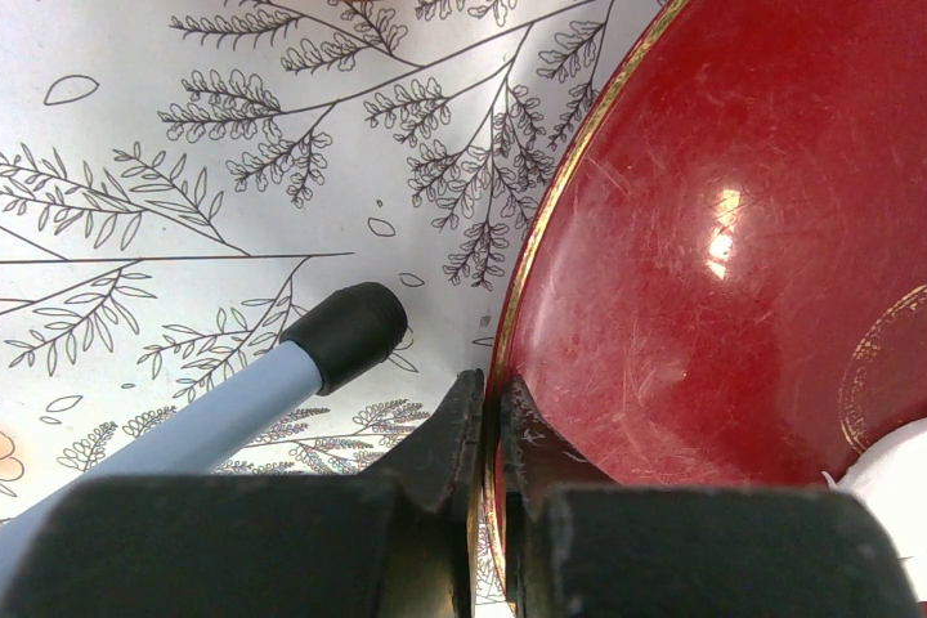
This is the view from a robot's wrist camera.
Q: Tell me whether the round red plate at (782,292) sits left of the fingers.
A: no
